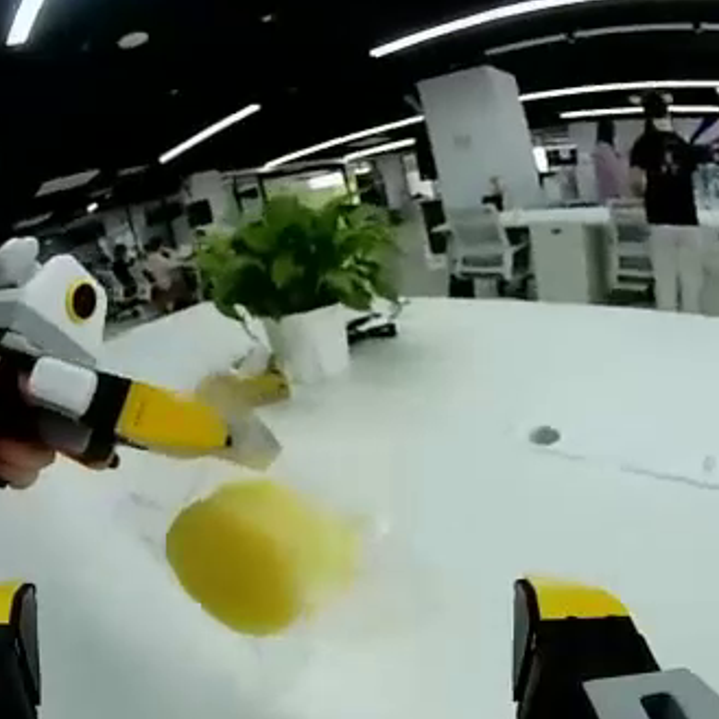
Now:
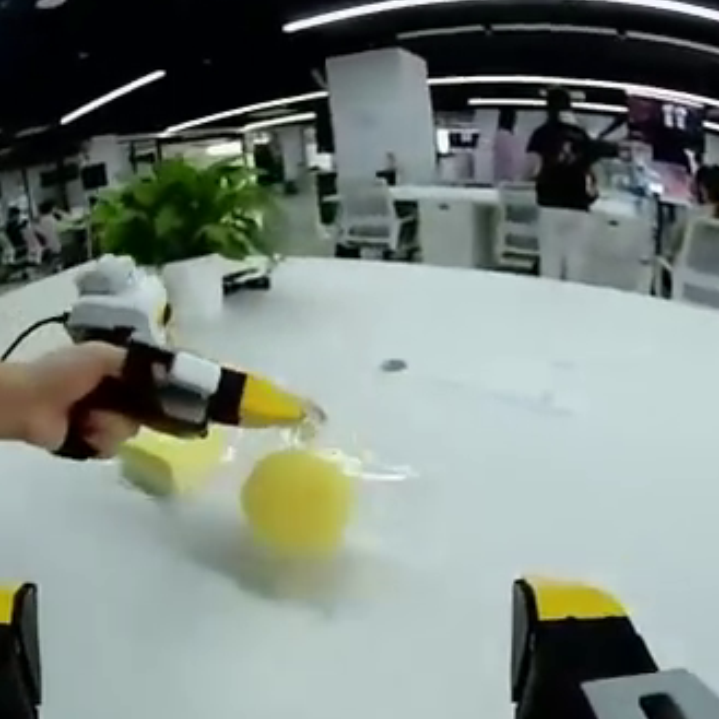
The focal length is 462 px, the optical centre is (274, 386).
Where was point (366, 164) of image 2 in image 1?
[470, 190]
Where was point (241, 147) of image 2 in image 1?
[343, 178]
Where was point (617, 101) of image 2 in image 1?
[708, 101]
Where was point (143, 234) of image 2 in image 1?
[259, 284]
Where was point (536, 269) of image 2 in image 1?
[651, 293]
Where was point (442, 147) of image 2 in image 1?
[542, 166]
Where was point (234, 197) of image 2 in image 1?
[355, 240]
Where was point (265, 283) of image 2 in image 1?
[390, 330]
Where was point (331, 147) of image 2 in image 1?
[433, 174]
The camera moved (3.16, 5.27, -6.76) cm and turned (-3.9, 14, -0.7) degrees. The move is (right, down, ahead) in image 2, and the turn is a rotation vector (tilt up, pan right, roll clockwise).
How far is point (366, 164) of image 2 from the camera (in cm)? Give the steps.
Match in image 1: (470, 190)
Lens distortion: too large to triangulate
Estimated depth ≈ 504.7 cm
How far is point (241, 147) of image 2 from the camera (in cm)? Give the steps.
Match in image 1: (343, 178)
Lens distortion: too large to triangulate
Estimated depth ≈ 503.9 cm
